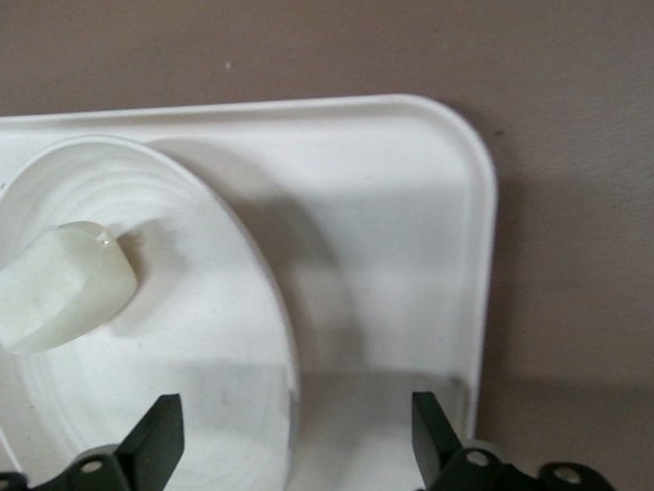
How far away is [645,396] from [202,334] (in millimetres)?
168

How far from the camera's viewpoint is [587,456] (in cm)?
13.9

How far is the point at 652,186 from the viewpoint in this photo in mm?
125

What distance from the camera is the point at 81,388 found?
0.232m

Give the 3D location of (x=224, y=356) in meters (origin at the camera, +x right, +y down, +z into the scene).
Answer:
(-0.046, 0.050, 0.190)

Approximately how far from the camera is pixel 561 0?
130 mm

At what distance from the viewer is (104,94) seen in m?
0.214

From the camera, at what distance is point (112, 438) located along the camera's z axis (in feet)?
0.742

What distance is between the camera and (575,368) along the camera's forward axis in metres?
0.138

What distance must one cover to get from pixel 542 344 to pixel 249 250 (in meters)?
0.115

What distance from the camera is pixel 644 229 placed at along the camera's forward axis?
127 millimetres

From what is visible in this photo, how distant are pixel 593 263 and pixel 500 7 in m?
0.087

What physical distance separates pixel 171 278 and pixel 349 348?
9.1cm

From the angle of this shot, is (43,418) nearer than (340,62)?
No

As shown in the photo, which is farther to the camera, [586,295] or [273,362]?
[273,362]

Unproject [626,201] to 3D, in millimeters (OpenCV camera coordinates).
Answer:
(91, -13, 128)

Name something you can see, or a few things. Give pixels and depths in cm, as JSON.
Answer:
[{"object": "bun", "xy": [56, 285], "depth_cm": 16.8}]

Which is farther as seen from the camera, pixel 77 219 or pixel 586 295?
pixel 77 219
